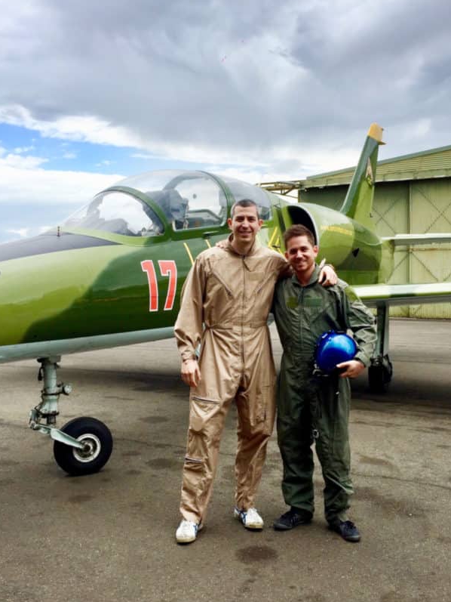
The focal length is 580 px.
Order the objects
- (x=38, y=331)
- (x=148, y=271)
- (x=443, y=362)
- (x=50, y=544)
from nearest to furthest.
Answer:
(x=50, y=544)
(x=38, y=331)
(x=148, y=271)
(x=443, y=362)

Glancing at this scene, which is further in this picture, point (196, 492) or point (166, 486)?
point (166, 486)

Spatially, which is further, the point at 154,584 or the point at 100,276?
the point at 100,276

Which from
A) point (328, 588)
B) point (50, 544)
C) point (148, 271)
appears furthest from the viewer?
point (148, 271)

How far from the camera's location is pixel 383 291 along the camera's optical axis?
7.23 m

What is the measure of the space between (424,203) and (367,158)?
14341mm

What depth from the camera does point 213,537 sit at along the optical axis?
334 cm

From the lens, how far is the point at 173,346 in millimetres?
13879

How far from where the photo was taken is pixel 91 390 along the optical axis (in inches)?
321

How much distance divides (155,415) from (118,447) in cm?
128

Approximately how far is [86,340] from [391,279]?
74.6ft

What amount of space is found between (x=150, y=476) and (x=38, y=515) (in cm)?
93

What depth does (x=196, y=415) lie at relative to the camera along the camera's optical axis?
132 inches

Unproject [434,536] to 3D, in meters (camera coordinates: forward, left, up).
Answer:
(3.25, -1.18, -1.34)

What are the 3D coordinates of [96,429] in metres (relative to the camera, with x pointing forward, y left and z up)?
(4.56, 1.00, -1.00)

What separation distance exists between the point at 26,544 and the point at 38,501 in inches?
27.5

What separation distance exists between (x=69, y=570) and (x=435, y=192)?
23739mm

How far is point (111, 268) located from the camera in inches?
177

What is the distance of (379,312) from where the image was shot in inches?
313

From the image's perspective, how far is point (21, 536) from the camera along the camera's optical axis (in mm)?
3424

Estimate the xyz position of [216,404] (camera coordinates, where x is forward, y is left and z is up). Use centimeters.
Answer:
(334, 5, -59)

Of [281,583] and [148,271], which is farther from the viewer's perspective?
[148,271]

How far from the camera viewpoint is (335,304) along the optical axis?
3.40 m
